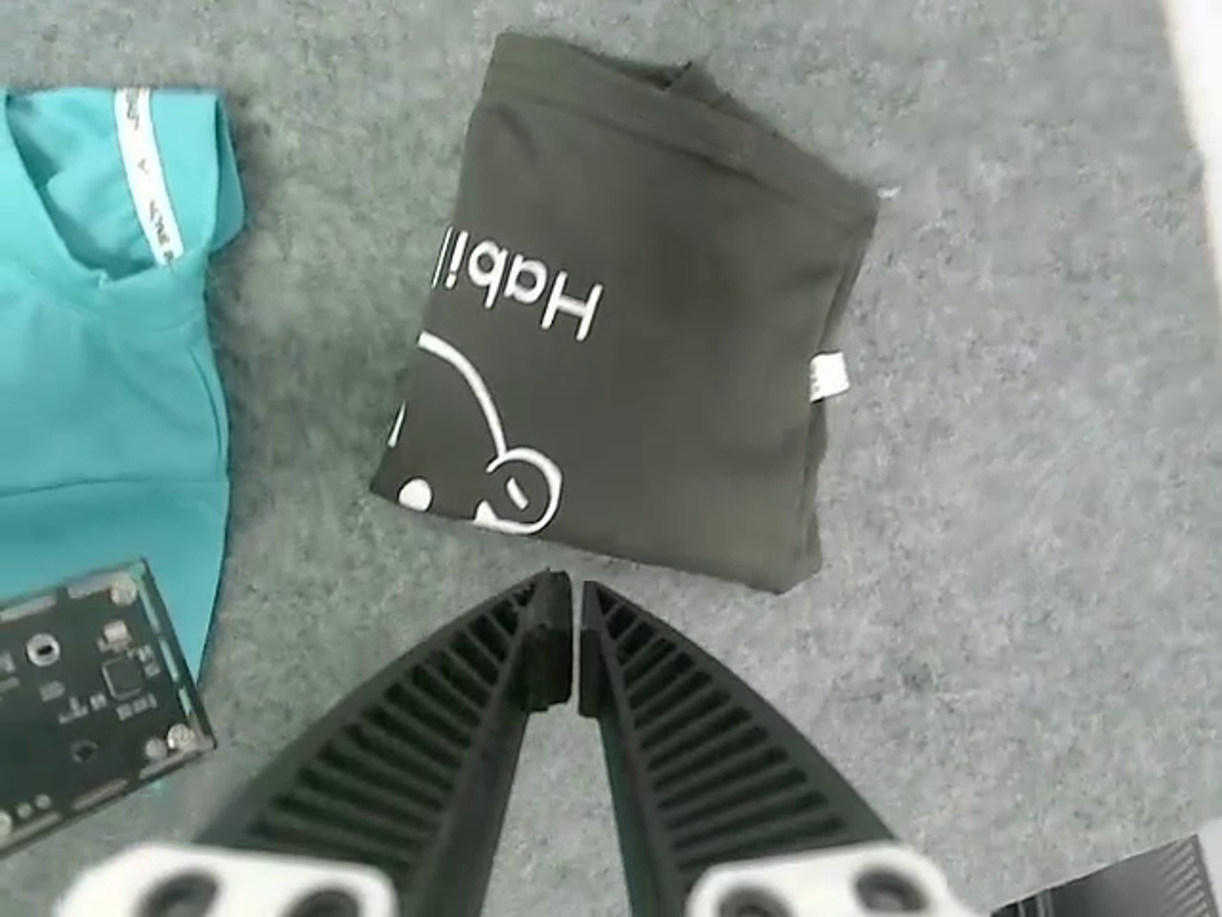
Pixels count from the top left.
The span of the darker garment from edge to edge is six inches.
